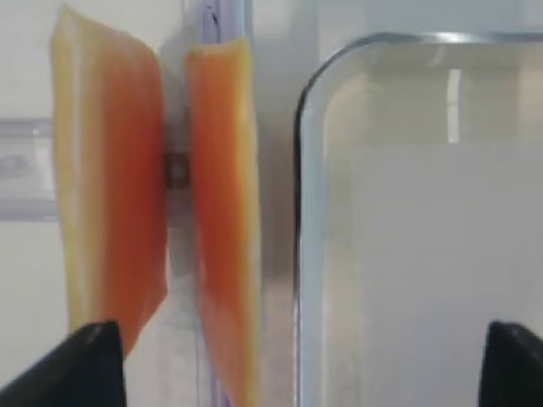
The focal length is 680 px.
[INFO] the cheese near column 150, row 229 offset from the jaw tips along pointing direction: 81mm.
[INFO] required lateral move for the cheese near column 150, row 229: Left.
